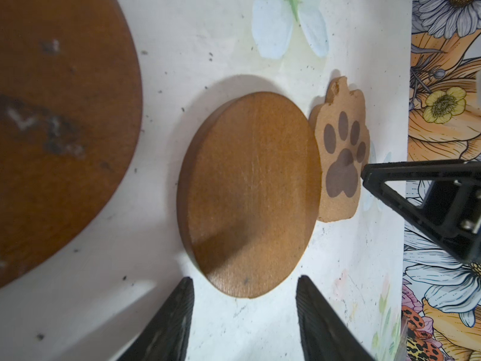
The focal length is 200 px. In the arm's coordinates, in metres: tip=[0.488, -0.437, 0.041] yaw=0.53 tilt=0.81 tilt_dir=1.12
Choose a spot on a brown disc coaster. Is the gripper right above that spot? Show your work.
Brown disc coaster: at (251, 197)
Spot straight below the gripper: (230, 280)
Gap right in the image ~ 0.013 m
Gap up in the image ~ 0.039 m
Image right, in the arm's axes = (cos(yaw), sin(yaw)) = (cos(0.53), sin(0.53)) = (0.863, 0.506)
Image up, in the arm's axes = (-sin(yaw), cos(yaw)) = (-0.506, 0.863)
Move = gap right * image right + gap up * image up = 0.013 * (0.863, 0.506) + 0.039 * (-0.506, 0.863) = (-0.009, 0.040) m
New position = tip + move = (0.488, -0.437) + (-0.009, 0.040) = (0.479, -0.397) m
Distance to move = sqrt((-0.009)**2 + 0.040**2) = 0.041 m
Lined up (within 0.02 m)? 0.041 >= 0.02, so no
